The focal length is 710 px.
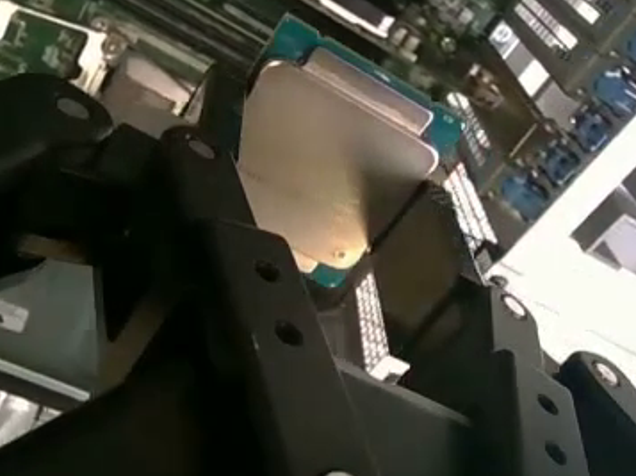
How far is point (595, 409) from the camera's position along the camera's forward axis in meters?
0.11

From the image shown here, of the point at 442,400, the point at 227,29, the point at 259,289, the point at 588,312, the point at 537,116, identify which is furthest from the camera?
the point at 588,312

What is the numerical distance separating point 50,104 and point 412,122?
0.07 m

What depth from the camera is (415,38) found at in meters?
0.34

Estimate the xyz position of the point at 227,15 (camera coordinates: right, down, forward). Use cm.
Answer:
(-5.1, -12.4, 38.5)

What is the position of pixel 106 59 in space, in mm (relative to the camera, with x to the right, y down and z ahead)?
(-121, -101, 392)

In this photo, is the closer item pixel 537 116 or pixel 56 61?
pixel 537 116

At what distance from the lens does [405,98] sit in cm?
14.1

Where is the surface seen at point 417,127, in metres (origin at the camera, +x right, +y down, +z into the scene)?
(0.020, -0.022, 0.142)

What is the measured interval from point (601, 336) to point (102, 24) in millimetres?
446

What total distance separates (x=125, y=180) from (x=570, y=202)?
0.23m

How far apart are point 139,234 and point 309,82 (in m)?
0.05

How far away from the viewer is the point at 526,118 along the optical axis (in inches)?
12.75

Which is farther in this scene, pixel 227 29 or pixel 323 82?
pixel 227 29

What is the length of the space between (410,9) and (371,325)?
0.18 metres

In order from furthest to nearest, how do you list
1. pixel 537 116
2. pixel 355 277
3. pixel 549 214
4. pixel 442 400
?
pixel 355 277 → pixel 537 116 → pixel 549 214 → pixel 442 400

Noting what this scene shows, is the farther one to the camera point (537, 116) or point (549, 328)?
point (549, 328)

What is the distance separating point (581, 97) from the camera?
11.98 inches

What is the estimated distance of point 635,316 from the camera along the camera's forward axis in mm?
567

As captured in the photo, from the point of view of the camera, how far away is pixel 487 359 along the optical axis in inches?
4.07

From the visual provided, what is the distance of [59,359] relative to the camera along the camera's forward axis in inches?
14.34

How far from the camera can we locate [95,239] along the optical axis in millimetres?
106
